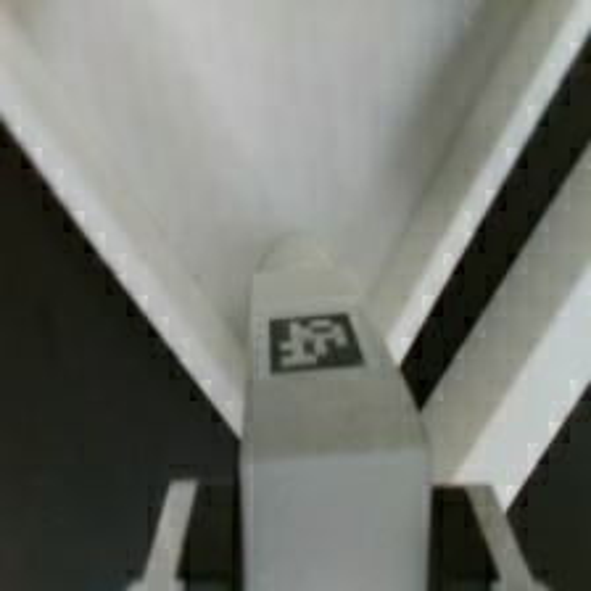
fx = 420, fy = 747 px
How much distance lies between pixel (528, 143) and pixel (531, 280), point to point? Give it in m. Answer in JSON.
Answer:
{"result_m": 0.029}
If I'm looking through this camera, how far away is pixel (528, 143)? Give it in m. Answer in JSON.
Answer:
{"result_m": 0.156}
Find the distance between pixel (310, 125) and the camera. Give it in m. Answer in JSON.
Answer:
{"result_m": 0.146}
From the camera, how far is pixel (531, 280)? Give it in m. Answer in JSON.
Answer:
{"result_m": 0.157}
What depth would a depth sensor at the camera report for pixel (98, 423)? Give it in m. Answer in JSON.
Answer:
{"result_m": 0.155}
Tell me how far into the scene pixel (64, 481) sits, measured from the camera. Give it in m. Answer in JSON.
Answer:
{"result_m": 0.157}
